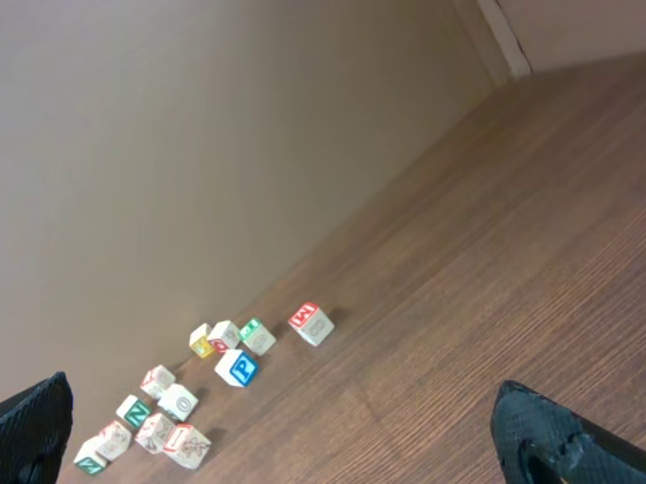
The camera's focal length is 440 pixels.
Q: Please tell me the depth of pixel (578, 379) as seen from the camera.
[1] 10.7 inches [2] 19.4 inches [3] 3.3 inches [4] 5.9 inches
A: [1] 10.7 inches
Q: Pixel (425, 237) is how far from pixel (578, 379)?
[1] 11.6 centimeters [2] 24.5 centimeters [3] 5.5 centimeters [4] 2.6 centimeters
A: [2] 24.5 centimeters
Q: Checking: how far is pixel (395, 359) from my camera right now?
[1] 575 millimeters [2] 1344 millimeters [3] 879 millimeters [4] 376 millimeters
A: [4] 376 millimeters
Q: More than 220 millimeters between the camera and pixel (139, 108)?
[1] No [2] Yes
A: [2] Yes
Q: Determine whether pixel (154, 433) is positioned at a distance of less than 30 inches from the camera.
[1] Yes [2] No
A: [1] Yes
